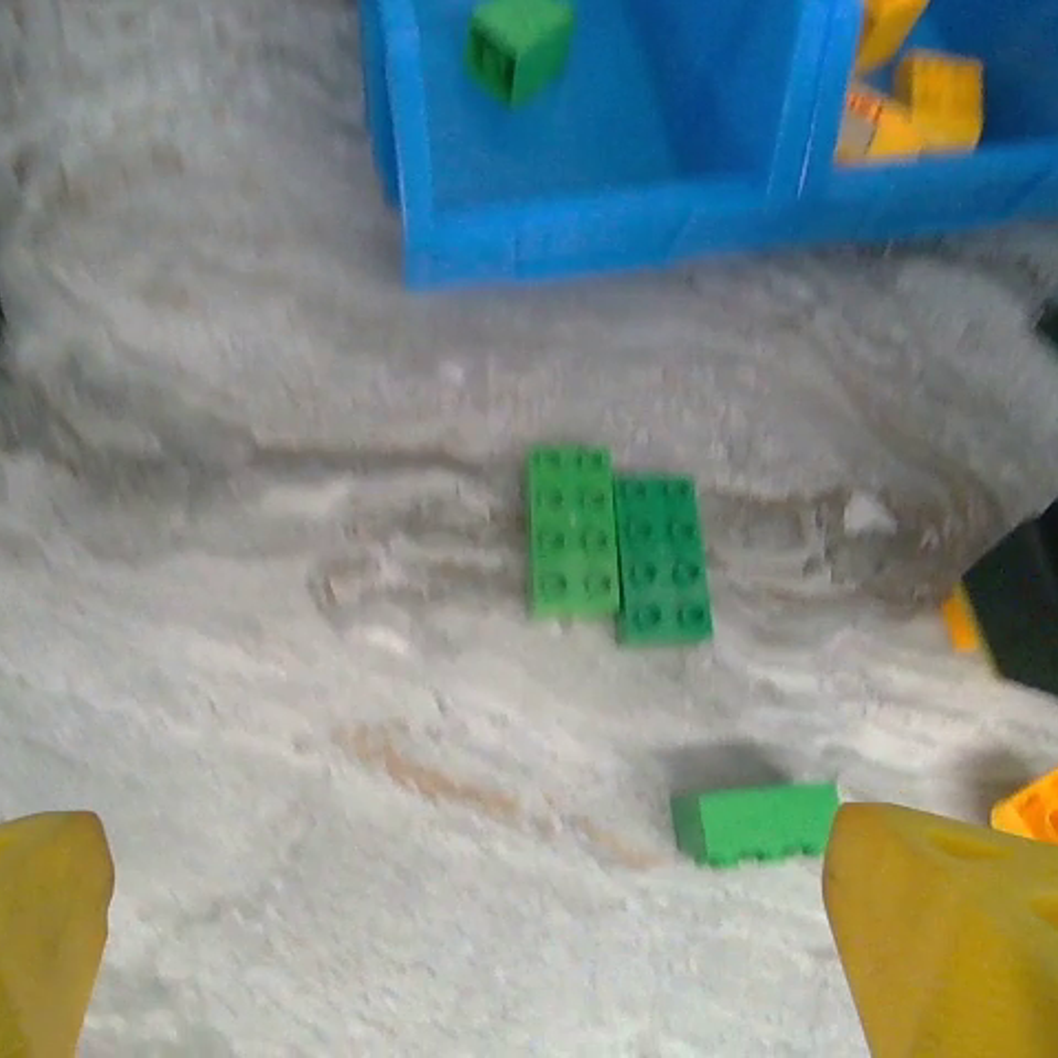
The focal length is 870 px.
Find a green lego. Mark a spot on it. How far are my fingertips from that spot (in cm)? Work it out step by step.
Where the fingertips would meet: pixel (463, 855), depth ≈ 9.3 cm
Green lego: pixel (516, 42), depth ≈ 37.6 cm
Forward = object depth − fingertip depth = 37.6 − 9.3 = 28.3 cm
Right of the fingertips ≈ 2.7 cm
Down from the fingertips ≈ -24.9 cm
Total distance = √(forward² + right² + down²) = √(28.3² + 2.7² + (-24.9)²) = 37.8 cm
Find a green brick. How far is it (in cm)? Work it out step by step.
Position in the image: (569, 479)
Edge pixels: (570, 447), (575, 615)
Size in the image = √((575 − 570)² + (615 − 447)²) = 168 px
True size ≈ 6.5 cm
Distance from the camera = focal length × true size / size in the image = 870 × 6.5 / 168 = 33.7 cm
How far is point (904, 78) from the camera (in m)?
0.41
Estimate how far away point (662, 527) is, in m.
0.33
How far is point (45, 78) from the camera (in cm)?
40.2
